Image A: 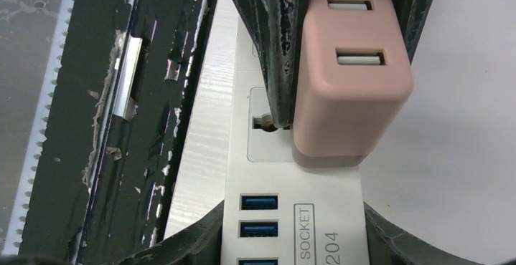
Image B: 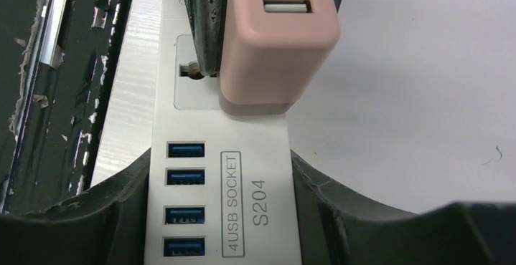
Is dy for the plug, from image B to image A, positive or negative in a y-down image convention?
Positive
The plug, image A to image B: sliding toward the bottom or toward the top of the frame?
Toward the top
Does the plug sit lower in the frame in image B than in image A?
No
